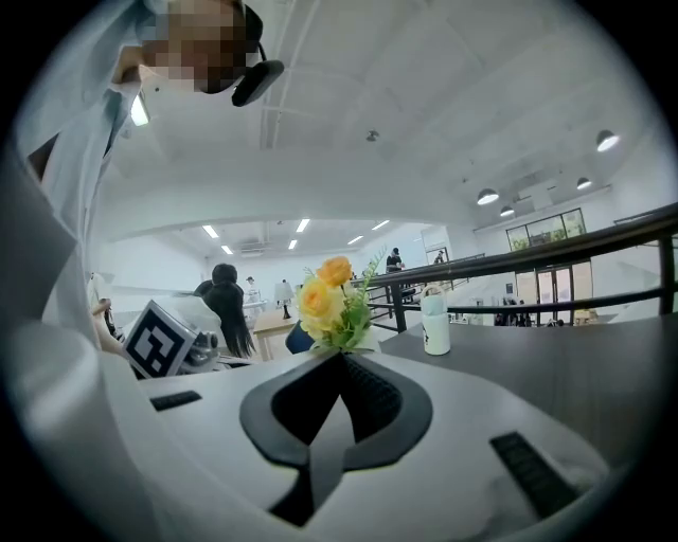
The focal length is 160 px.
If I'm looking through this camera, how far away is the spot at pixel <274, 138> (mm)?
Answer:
1880 mm
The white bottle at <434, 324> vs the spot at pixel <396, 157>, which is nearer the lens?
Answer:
the white bottle at <434, 324>
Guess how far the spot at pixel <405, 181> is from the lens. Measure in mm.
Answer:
3243 mm
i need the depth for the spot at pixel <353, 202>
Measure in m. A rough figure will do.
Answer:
2.78 m
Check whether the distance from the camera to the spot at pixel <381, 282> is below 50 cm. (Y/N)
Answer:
N
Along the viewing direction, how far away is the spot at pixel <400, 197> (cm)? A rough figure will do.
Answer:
322 cm
